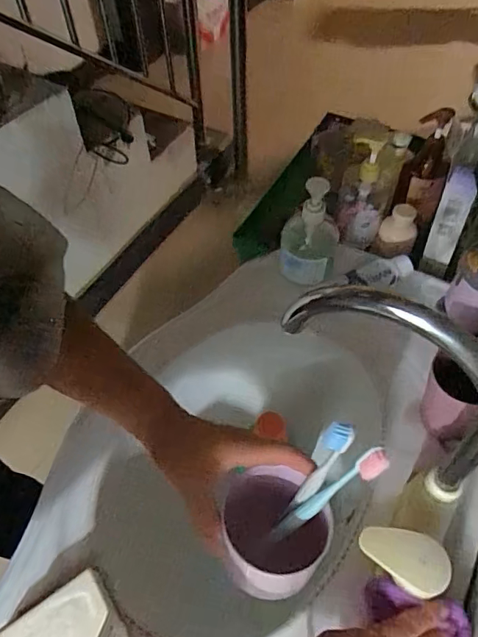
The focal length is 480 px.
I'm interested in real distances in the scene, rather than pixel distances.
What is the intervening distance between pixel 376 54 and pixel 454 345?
2488 millimetres

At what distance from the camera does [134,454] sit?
0.581 meters

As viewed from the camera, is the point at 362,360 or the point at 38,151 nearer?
the point at 362,360

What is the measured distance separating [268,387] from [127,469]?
24.8 centimetres

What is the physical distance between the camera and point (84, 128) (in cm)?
131.0

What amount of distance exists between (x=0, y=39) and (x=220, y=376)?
1.121m

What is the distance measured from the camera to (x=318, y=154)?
101.1 cm

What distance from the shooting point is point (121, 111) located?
136.4 cm

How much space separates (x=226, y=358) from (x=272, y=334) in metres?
0.083

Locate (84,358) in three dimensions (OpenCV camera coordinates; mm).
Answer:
(-129, 33, 403)

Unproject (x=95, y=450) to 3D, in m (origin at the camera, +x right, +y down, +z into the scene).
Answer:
(-0.173, 0.159, 0.582)

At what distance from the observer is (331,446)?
337mm

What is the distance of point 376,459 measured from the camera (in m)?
0.357

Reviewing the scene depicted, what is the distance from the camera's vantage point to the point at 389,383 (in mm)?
665

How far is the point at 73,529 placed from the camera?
21.38 inches

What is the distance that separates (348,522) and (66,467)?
338mm

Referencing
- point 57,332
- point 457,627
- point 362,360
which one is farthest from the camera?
point 362,360

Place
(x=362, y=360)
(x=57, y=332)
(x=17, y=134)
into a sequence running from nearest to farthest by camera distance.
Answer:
1. (x=57, y=332)
2. (x=362, y=360)
3. (x=17, y=134)

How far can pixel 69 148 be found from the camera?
1.245 m

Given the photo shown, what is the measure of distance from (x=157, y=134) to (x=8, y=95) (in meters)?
0.711

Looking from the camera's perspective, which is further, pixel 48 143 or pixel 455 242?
pixel 48 143

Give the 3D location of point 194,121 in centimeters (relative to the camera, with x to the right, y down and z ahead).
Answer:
(-17.0, -75.3, 184.4)

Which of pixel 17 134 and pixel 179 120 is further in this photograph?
pixel 179 120
